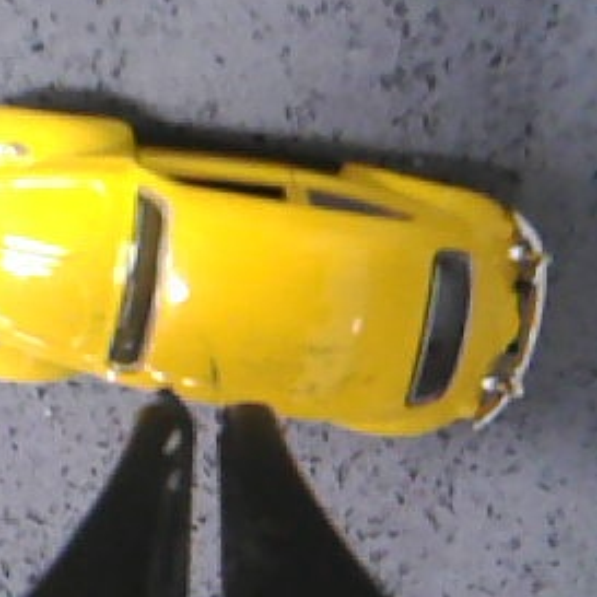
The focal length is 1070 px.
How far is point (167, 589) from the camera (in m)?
0.08
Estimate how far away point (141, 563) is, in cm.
8.2
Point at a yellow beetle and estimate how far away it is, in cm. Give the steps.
Pixel: (364, 300)
Edges: (213, 403), (249, 158)
Size in pixels = sqrt((249 - 213)^2 + (403 - 158)^2) = 248 px
Real size ≈ 4.1 cm
Distance = focal length * real size / size in pixels = 1070 * 4.1 / 248 = 17.7 cm
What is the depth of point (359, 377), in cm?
16.7
